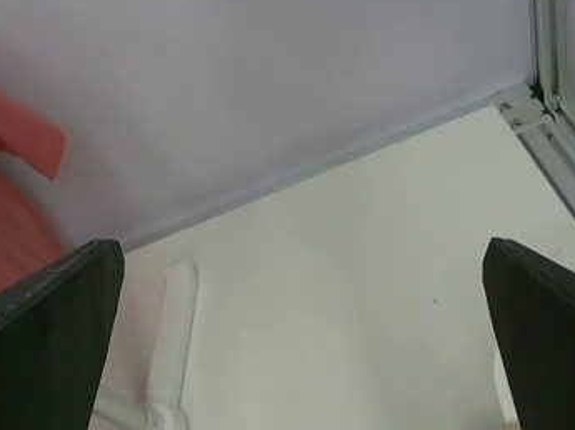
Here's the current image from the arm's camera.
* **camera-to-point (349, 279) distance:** 685 mm
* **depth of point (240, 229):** 771 mm
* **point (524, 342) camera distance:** 128 mm
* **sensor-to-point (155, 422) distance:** 628 mm
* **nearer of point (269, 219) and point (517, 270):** point (517, 270)
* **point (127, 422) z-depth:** 596 mm
